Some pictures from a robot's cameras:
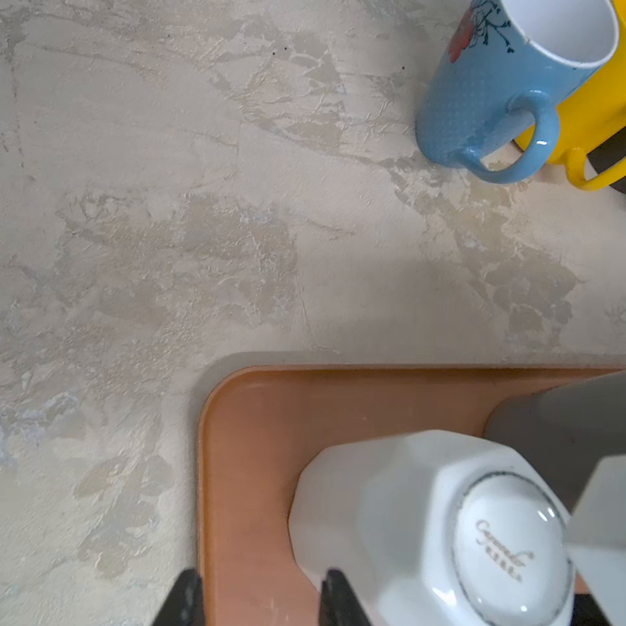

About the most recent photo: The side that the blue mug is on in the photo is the right.
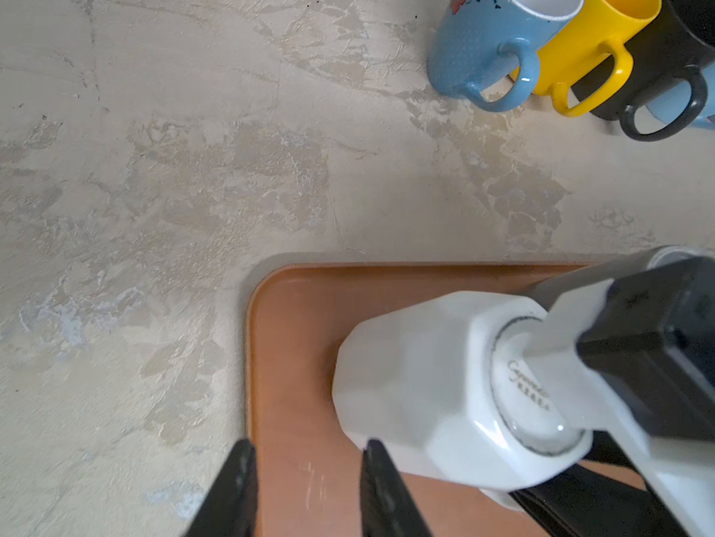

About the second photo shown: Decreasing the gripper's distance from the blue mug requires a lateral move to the right.
